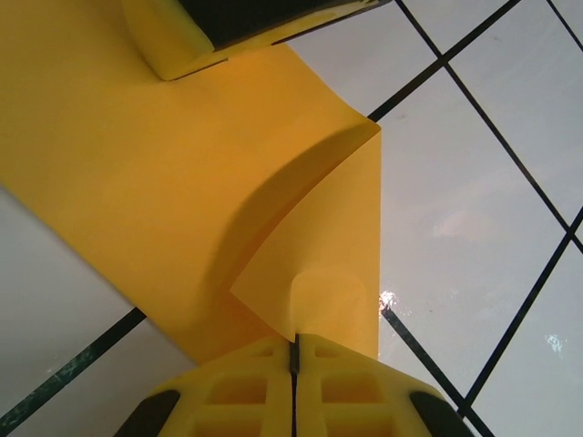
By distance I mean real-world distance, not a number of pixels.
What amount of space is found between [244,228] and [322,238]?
0.026m

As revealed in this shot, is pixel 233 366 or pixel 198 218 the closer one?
pixel 233 366

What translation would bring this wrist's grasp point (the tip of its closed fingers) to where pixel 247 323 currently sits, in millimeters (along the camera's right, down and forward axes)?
(-14, -4, 11)

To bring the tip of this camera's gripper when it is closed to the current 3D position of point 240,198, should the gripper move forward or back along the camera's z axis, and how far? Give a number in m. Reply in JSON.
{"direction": "forward", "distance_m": 0.019}

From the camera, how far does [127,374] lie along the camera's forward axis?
0.305ft

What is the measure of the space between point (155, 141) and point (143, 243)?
0.100 feet

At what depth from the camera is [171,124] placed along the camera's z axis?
0.109 m

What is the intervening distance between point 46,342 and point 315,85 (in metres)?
0.114

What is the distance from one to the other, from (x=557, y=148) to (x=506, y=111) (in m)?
0.035

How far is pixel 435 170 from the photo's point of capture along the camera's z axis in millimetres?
144

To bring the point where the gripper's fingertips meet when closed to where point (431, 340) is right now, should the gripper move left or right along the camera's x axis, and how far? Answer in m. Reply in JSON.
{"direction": "right", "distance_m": 0.049}

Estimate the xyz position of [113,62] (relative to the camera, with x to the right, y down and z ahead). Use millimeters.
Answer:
(-53, -47, 107)

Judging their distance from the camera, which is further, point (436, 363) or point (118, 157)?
point (436, 363)

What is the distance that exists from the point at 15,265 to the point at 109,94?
5.3 cm

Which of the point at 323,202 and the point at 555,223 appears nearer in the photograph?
the point at 323,202

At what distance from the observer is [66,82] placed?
0.331 feet

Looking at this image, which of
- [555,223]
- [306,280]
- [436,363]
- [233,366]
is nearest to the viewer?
[233,366]

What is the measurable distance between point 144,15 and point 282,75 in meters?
0.051

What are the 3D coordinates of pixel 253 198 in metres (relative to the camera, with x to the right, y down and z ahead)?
(-0.011, -0.007, 0.114)

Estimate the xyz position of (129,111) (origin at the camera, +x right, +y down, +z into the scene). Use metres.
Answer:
(-0.047, -0.032, 0.105)

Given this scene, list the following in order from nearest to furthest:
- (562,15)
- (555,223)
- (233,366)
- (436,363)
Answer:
(233,366), (436,363), (555,223), (562,15)

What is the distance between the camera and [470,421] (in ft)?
0.419

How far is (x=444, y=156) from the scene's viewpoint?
148 mm

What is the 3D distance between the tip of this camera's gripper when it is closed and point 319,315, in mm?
11

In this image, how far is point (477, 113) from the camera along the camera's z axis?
0.160 m

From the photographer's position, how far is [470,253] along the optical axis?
14.3 cm

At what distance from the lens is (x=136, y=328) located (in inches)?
3.77
